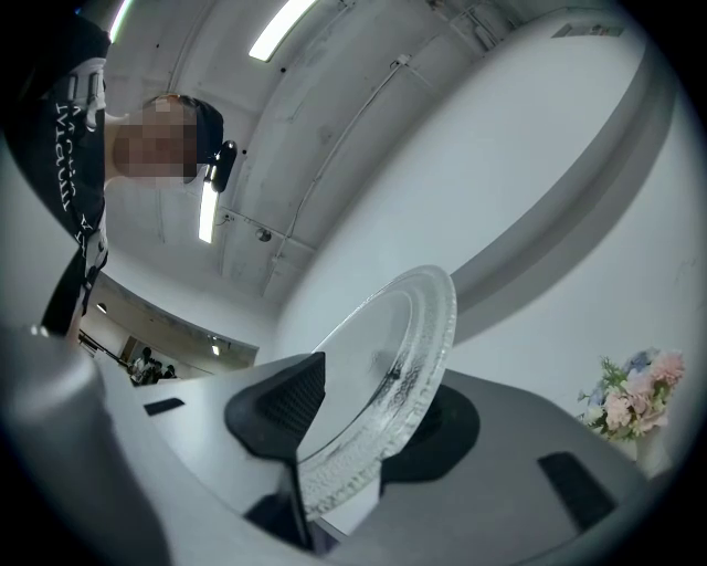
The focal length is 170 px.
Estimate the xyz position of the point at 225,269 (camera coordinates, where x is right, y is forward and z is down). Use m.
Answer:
(-2.343, 2.659, -0.175)

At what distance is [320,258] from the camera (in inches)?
76.88

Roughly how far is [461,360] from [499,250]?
0.385 m

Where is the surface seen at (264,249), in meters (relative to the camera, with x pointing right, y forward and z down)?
(-1.376, 2.421, -0.461)

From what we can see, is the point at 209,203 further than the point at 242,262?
No

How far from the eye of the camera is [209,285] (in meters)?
2.540

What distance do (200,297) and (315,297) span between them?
8.042 feet

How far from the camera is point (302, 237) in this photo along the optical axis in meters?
2.196

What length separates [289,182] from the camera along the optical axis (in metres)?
1.778

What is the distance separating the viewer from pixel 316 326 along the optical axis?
126.1 cm

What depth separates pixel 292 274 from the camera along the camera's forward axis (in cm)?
269.8

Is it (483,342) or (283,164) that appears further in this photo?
(283,164)

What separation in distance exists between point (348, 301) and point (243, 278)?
277.0cm

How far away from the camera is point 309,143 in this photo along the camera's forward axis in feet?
4.876

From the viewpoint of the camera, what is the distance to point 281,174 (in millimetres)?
1693

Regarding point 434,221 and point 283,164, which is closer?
point 434,221

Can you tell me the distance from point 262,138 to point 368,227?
1626 mm
